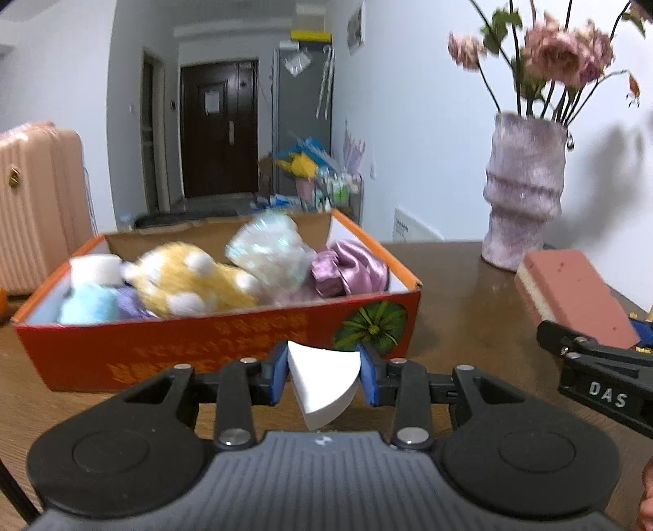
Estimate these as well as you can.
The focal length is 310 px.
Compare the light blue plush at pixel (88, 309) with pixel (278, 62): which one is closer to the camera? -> The light blue plush at pixel (88, 309)
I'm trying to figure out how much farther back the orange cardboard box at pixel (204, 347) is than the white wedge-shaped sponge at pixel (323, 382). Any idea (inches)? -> Approx. 2.6 inches
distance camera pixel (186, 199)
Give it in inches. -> Approx. 169.3 inches
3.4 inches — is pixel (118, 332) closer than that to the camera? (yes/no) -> No
